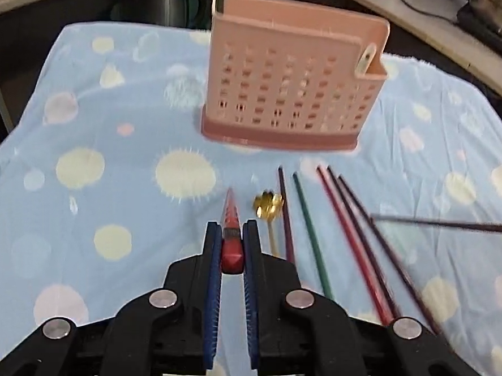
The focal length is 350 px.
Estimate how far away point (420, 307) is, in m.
0.266
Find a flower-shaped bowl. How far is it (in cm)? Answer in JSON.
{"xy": [267, 213], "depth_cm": 32.1}
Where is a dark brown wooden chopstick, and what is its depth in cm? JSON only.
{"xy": [463, 224], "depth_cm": 33.5}
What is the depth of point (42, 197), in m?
0.297
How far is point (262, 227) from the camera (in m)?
0.317
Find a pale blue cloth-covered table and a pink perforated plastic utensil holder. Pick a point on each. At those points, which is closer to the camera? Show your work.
Pale blue cloth-covered table: pixel (94, 204), depth ≈ 30.4 cm
Pink perforated plastic utensil holder: pixel (290, 89), depth ≈ 33.5 cm
Depths: 30.4 < 33.5
Closer: pale blue cloth-covered table
